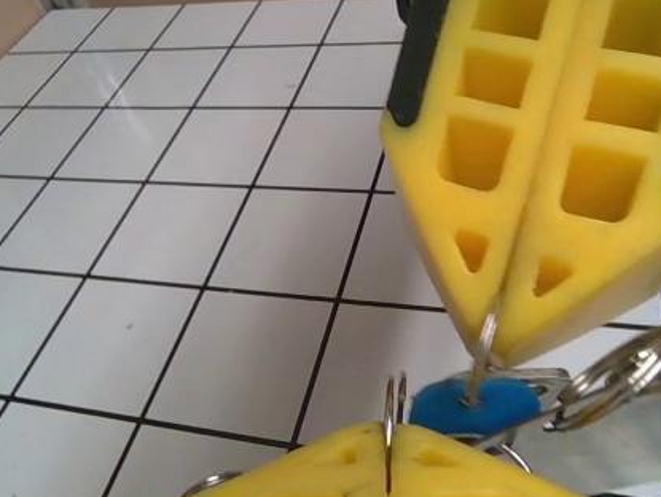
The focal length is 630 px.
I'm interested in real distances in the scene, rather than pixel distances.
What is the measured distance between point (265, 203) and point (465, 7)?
1.323 feet

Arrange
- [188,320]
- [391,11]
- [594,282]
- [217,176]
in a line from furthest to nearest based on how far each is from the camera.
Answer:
1. [391,11]
2. [217,176]
3. [188,320]
4. [594,282]

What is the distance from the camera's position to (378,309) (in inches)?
15.90

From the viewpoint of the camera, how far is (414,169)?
0.320 feet

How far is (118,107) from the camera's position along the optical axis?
24.75 inches

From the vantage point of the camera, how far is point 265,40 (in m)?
0.65

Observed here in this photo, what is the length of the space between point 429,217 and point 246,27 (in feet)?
2.08

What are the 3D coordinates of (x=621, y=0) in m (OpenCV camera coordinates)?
(0.043, -0.037, 0.089)

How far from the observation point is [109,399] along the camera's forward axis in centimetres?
40.9

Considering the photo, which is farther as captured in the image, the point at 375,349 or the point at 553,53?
the point at 375,349

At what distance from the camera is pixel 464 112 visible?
0.10m

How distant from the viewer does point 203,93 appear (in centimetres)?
61.3

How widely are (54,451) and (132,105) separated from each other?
1.151ft

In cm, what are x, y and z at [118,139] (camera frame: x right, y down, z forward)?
(-19.5, -10.1, 59.3)

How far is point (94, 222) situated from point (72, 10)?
0.41 metres

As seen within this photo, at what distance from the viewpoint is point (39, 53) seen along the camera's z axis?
743 mm

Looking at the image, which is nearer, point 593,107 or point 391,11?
point 593,107

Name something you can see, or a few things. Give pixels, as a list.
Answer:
- key (472, 400)
